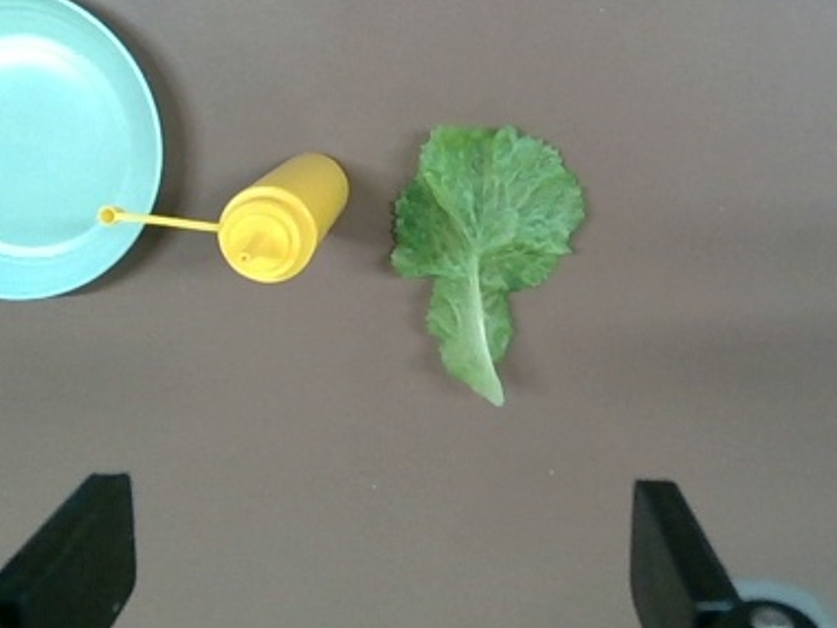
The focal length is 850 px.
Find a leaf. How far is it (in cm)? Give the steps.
Location: (488, 218)
Edge pixels: (434, 335), (524, 135)
Span in the image = √((524 - 434)² + (335 - 135)²) = 219 px
Real span ≈ 14.1 cm
Distance = focal length · real span / span in the image = 850 · 14.1 / 219 = 54.7 cm
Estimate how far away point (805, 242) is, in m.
0.546
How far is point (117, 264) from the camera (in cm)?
56.0
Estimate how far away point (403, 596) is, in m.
0.594
